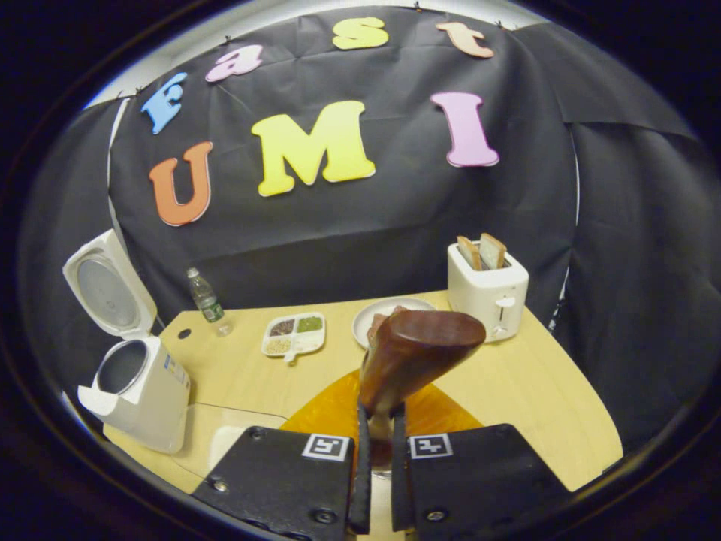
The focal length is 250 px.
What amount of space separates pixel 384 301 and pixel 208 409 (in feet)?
1.726

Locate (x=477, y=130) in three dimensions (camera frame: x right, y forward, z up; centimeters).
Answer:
(35.4, 57.1, 50.4)

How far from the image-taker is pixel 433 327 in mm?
68

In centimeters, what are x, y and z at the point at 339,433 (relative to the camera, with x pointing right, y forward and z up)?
(-1.0, 7.7, -7.5)

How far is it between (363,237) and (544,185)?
2.203 ft

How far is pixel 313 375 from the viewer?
43.8cm

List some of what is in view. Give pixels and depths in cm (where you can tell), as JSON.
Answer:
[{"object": "white toaster", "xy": [488, 289], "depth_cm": 37.2}, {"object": "small water bottle", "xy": [206, 300]}, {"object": "wooden table", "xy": [533, 383], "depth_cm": 29.8}, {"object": "brown wooden spoon", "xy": [417, 349], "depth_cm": 6.5}, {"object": "plate", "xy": [362, 323], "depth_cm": 56.4}, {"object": "cooker", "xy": [139, 387]}]

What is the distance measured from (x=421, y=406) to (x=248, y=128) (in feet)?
2.898

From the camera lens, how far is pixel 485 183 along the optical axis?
637 millimetres

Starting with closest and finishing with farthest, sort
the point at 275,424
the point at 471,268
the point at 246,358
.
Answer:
the point at 275,424
the point at 471,268
the point at 246,358

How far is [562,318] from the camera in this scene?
77.1 centimetres

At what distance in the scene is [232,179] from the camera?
65.8cm

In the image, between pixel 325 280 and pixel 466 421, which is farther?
pixel 325 280

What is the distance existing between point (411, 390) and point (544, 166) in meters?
0.917

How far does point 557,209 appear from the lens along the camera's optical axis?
63.2 centimetres

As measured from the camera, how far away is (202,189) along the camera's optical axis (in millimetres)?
656

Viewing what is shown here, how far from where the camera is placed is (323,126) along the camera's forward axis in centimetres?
61.2

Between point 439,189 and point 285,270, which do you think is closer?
point 439,189
